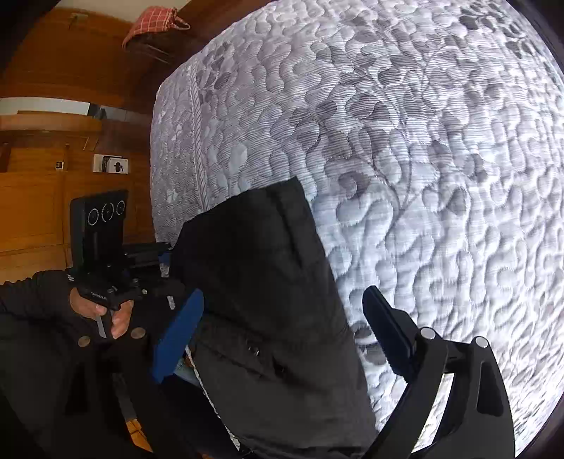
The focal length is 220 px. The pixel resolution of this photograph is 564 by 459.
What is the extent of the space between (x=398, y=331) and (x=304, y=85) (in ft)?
0.651

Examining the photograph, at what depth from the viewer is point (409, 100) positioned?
13.0 centimetres

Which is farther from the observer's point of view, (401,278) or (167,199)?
(167,199)

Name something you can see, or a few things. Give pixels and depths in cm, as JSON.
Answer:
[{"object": "quilted bed", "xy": [405, 141], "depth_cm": 13.7}]

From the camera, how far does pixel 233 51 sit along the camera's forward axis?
0.197 metres

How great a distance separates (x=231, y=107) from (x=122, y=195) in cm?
16.0

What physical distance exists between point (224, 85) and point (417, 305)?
0.301 m

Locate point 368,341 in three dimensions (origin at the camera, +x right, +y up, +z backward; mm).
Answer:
(76, -99, -164)

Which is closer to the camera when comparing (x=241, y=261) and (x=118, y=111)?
(x=241, y=261)

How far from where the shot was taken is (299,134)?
17.1cm

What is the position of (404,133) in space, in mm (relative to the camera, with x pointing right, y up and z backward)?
(94, 76, -137)

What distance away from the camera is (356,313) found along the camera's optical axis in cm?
16.7

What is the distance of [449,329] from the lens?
13.1cm

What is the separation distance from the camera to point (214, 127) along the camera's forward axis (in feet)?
0.728

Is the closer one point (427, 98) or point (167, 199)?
point (427, 98)

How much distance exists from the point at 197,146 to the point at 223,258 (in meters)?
0.162

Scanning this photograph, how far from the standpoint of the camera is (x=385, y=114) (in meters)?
0.141

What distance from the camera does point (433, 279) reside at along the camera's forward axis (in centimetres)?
13.8
